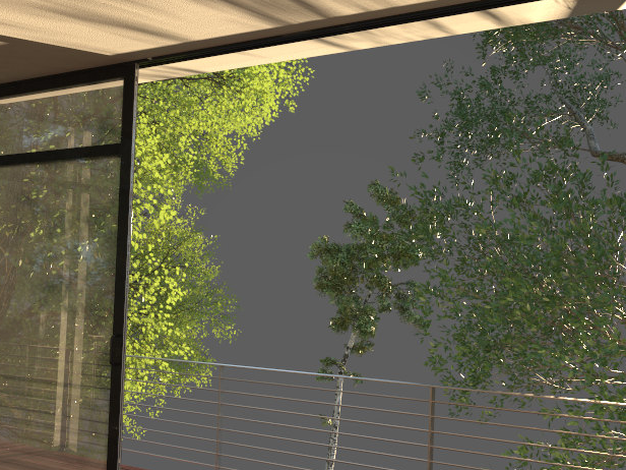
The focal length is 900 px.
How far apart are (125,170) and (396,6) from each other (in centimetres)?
199

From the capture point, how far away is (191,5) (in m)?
3.65

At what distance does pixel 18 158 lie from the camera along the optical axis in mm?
5751

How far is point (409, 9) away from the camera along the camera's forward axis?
3851 millimetres

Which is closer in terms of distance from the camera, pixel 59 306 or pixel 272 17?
pixel 272 17

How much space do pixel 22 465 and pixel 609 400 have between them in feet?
14.1

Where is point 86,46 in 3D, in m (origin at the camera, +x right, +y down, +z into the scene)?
(-1.08, -0.91, 4.57)

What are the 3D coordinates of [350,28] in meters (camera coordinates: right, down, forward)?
(0.18, -0.95, 4.21)

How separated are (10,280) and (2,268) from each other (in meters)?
0.12

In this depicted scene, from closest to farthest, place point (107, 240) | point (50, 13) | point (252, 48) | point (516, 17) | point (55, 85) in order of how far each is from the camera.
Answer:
point (50, 13), point (516, 17), point (252, 48), point (107, 240), point (55, 85)

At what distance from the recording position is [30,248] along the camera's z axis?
5616mm

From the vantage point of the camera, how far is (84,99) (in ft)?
17.6

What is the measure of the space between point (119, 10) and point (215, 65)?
1.81m

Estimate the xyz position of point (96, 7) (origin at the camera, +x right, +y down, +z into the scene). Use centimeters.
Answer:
(-83, -88, 365)

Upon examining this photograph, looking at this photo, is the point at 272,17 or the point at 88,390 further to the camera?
the point at 88,390

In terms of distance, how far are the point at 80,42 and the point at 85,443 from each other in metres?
2.19

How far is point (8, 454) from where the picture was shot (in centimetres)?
561

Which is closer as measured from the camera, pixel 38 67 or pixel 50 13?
pixel 50 13

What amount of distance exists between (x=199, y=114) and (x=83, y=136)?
6569 millimetres

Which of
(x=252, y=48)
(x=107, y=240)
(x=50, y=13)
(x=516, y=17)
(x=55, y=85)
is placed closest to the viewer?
(x=50, y=13)

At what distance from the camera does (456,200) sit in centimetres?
1082

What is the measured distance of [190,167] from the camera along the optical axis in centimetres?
1545

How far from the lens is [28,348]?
18.2 ft
